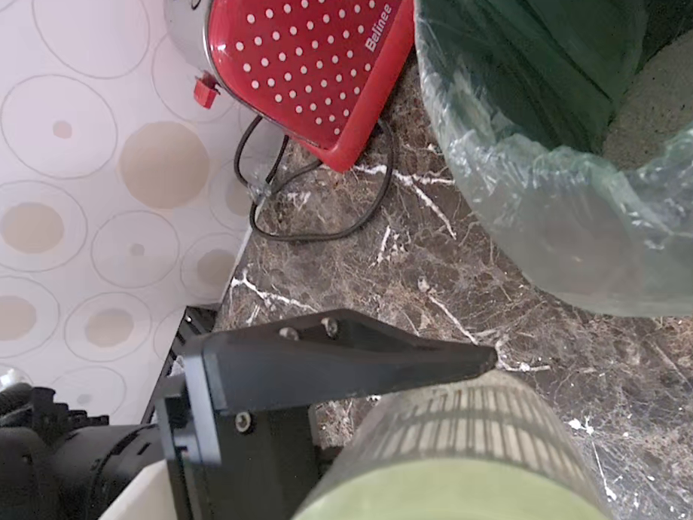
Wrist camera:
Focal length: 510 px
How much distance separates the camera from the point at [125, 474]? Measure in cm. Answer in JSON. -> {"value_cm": 20.0}
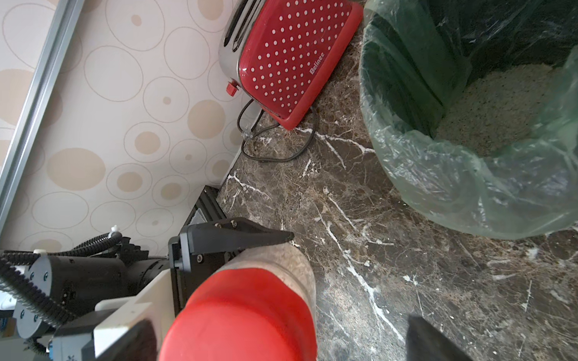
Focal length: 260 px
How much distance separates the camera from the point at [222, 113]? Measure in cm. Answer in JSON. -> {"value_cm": 70.8}
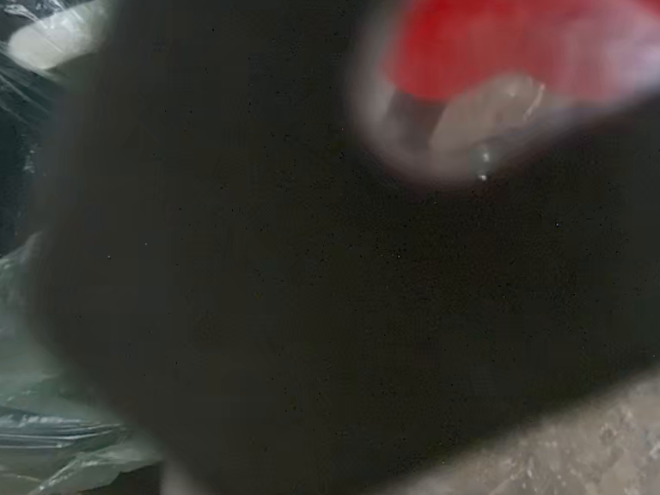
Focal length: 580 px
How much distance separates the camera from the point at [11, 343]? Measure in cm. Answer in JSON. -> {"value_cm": 17.8}
